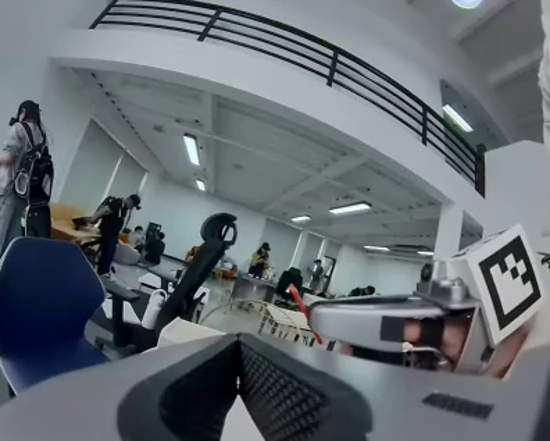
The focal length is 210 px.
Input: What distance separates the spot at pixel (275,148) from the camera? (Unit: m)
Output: roughly 3.216 metres
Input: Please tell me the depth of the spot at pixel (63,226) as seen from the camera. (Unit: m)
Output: roughly 2.039 metres
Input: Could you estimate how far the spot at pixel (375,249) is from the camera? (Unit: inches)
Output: roughly 226.5 inches
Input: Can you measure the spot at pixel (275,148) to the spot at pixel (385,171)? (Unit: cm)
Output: roughly 167.1 centimetres
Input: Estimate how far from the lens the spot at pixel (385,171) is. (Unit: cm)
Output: roughly 297.8 centimetres
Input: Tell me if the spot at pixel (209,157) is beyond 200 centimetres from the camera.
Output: yes
